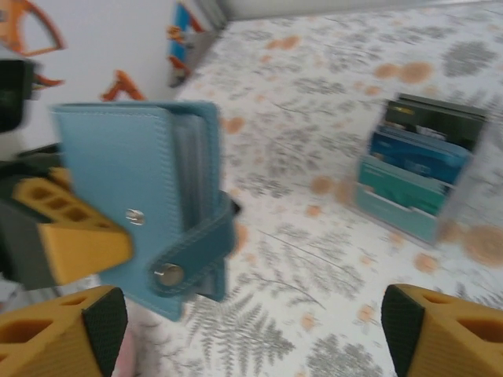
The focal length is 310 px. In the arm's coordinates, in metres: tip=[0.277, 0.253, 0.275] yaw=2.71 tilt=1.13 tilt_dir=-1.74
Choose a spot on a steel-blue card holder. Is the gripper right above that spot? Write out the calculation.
Steel-blue card holder: at (118, 147)
Where the gripper would land: (391, 364)
Error right in the picture ≈ -0.054 m
Error up in the picture ≈ 0.067 m
Picture right, in the arm's axes = (cos(yaw), sin(yaw)) = (cos(2.71), sin(2.71)) = (-0.908, 0.418)
Picture up, in the arm's axes = (-sin(yaw), cos(yaw)) = (-0.418, -0.908)
Move = error right · picture right + error up · picture up = -0.054 · (-0.908, 0.418) + 0.067 · (-0.418, -0.908) = (0.021, -0.083) m
Goal = tip + move = (0.277, 0.253) + (0.021, -0.083) = (0.298, 0.170) m
Distance to move = √(0.021² + (-0.083)²) = 0.086 m
Lined up (within 0.02 m)? 0.086 ≥ 0.02, so no
